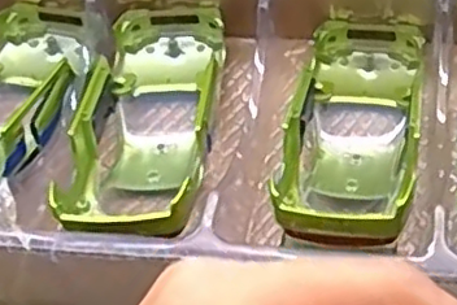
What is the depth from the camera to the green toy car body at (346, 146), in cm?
32.7
